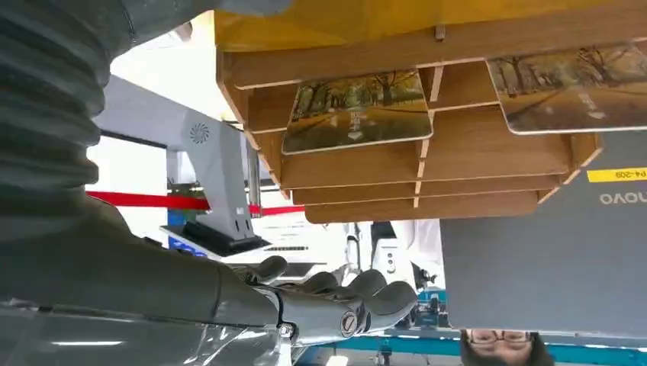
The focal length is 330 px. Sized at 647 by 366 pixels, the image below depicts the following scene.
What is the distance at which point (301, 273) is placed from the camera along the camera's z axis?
26.186 ft

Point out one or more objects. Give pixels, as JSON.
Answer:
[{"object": "stand", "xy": [214, 163]}, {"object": "laptop", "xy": [545, 260]}, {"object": "yellow label", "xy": [616, 174]}, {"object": "wooden divider box", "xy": [413, 163]}]

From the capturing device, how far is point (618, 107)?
11.4 cm

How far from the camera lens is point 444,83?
0.180 meters

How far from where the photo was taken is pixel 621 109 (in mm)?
113

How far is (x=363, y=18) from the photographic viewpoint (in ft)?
0.506
